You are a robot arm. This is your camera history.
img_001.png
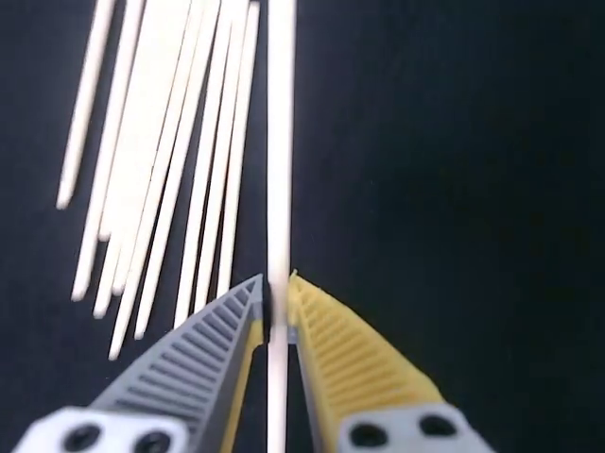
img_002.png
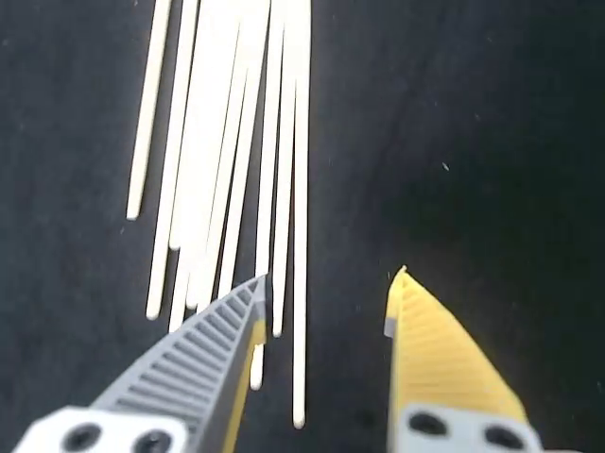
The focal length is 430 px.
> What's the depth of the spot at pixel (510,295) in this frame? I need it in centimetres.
19.7 centimeters.
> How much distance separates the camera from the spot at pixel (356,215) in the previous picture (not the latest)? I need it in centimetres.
20.1 centimeters.
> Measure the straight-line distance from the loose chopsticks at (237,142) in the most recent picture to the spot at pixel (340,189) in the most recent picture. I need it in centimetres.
5.0 centimeters.
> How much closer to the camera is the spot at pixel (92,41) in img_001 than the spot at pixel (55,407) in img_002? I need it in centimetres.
3.4 centimeters.
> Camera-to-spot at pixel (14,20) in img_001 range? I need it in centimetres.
17.5 centimeters.
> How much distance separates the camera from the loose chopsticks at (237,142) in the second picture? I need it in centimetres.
19.0 centimeters.
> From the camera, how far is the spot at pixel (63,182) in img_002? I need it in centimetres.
19.4 centimeters.
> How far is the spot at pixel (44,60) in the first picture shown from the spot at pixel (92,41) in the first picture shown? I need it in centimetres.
2.2 centimeters.
